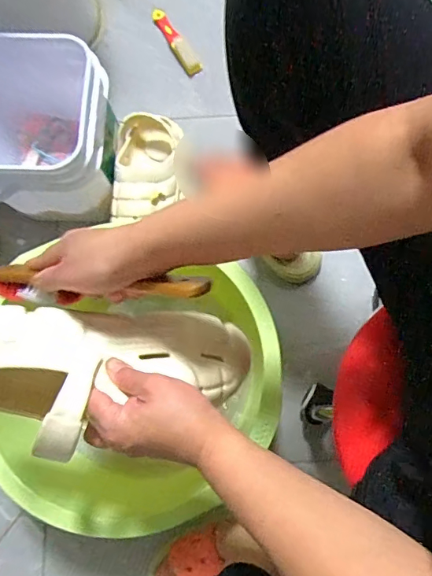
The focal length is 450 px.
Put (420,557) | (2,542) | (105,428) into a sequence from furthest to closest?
(2,542), (105,428), (420,557)

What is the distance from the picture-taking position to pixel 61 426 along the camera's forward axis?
354mm

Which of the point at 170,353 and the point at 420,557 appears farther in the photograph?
the point at 170,353

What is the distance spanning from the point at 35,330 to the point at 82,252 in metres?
0.09

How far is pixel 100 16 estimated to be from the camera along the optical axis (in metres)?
0.89

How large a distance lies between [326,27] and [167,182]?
0.38 m

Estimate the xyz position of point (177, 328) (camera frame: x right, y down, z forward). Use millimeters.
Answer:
(-35, 41, 446)

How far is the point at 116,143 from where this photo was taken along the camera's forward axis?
750 mm

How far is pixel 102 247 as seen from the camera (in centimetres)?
35.7

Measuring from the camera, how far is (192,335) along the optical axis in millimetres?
448

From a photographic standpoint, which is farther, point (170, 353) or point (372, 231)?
point (170, 353)

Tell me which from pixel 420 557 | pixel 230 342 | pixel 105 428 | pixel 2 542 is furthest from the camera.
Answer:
pixel 2 542

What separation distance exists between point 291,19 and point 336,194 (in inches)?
7.64

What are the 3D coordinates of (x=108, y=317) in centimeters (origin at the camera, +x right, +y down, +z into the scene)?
(-9.7, 2.8, 42.9)

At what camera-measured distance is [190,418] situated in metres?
0.35

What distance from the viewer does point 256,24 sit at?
39.7 cm

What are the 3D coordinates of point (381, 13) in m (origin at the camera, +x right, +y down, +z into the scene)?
(0.135, -0.221, 0.352)

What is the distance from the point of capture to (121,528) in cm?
51.5

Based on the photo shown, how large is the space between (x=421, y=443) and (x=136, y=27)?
88.1cm

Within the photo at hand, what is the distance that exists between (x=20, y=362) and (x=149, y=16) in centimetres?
79.5

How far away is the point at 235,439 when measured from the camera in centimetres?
34.2

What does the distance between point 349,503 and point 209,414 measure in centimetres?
12.4

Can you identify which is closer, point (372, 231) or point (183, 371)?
point (372, 231)
